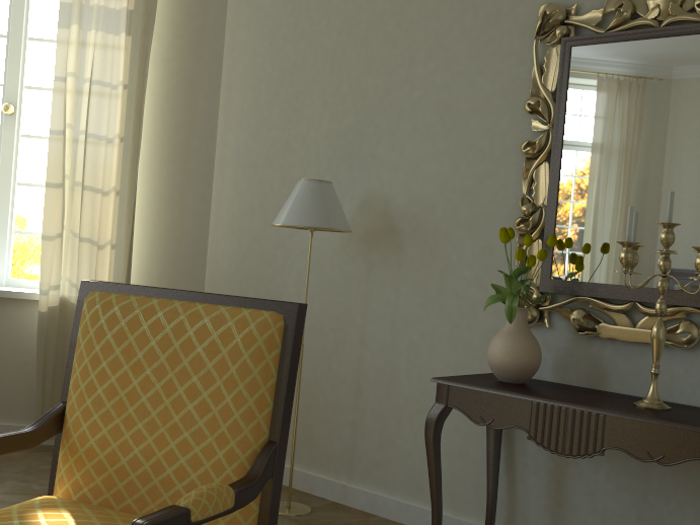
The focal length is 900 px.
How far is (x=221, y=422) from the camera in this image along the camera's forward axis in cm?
209

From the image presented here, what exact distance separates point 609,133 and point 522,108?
45 cm

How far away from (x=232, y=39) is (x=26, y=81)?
1.31m

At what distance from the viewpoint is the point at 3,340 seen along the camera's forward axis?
16.7ft

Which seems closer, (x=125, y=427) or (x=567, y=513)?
(x=125, y=427)

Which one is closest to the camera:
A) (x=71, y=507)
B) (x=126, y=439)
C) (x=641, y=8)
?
(x=71, y=507)

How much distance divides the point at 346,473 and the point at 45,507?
251cm

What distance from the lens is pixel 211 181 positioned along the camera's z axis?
516cm

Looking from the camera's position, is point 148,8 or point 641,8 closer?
point 641,8

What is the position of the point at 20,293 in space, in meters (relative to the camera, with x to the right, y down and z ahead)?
(-1.85, 0.17, 5.04)

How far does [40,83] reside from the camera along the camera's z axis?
17.7 feet

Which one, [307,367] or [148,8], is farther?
[148,8]

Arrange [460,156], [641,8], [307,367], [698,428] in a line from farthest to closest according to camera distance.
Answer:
[307,367] → [460,156] → [641,8] → [698,428]

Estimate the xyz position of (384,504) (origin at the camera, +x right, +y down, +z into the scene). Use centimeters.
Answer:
(16, 114, 422)

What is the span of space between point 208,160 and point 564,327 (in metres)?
2.40

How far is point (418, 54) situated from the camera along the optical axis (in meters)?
4.25

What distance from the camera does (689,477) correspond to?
3.33 metres

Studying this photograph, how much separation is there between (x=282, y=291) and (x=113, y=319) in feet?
8.18

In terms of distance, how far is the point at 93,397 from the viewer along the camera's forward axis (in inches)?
88.9

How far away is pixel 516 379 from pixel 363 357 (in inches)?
42.6

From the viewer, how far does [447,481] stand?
4018mm

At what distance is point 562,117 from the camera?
3681 millimetres

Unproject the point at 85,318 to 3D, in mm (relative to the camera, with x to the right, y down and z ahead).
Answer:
(-685, 146, 2320)
